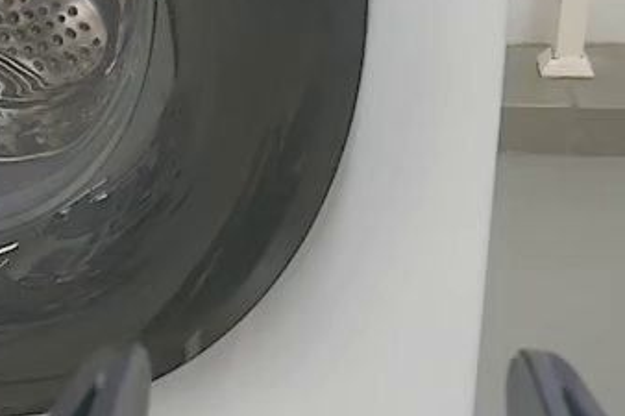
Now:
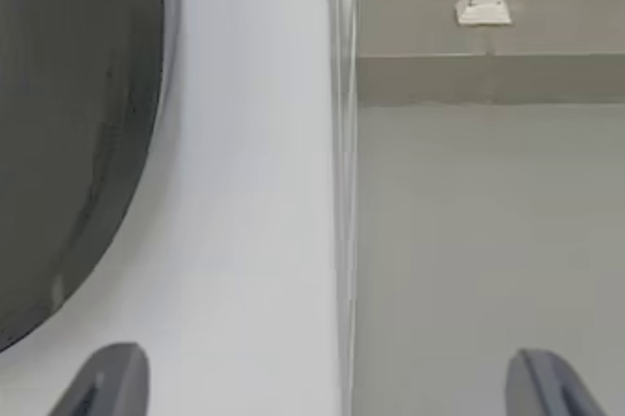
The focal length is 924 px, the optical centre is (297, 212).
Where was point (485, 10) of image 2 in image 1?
[568, 63]
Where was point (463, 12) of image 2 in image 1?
[545, 64]
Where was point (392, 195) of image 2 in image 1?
hidden
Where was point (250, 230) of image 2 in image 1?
[403, 269]
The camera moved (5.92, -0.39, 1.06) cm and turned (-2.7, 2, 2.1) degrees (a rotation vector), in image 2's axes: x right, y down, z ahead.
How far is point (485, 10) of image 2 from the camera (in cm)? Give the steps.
Match in image 1: (568, 63)
Lens distortion: small
Without the rotation = (568, 63) rotated by (2.7, -2, -2.1) degrees = (529, 10)
Shift in x = 529 - 485 = 44 px
Pixels from centre = 529 - 297 = 232 px
Depth = (focal length * move right - pixels from centre * move ahead) / shift = (924 * 5.92 - 232 * 1.06) / 44 = (5470.08 - 245.92) / 44 = 5224.16 / 44 = 118.7 cm
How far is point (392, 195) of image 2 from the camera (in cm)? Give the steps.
Match in image 1: hidden, so can't triangulate
Depth by eye ≈ 100.3 cm
